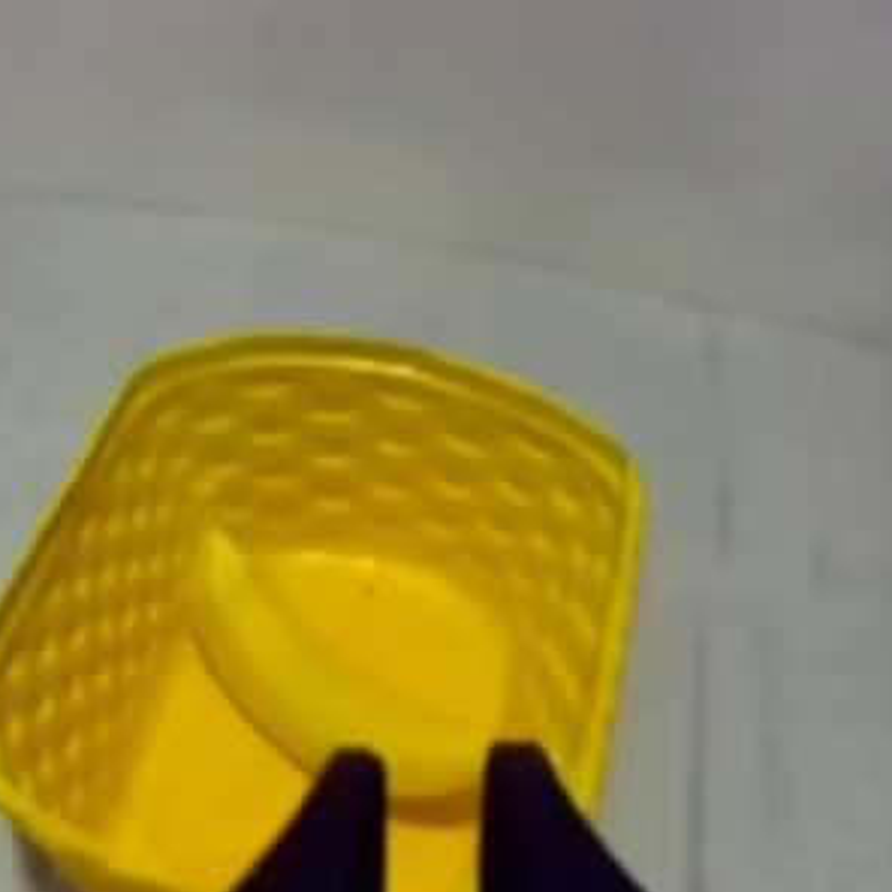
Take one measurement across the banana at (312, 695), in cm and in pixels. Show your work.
True size: about 3.8 cm
Opposite edges: (275, 744), (341, 658)
Size in the image = sqrt((341 - 275)^2 + (744 - 658)^2) = 108 px
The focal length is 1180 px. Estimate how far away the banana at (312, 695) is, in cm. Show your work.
Depth = focal length * true size / size in the image = 1180 * 3.8 / 108 = 41.5 cm
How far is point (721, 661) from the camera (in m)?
0.469
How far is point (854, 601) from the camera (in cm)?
50.0
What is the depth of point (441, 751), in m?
0.394
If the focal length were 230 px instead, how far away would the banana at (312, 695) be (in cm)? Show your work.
Depth = focal length * true size / size in the image = 230 * 3.8 / 108 = 8.1 cm
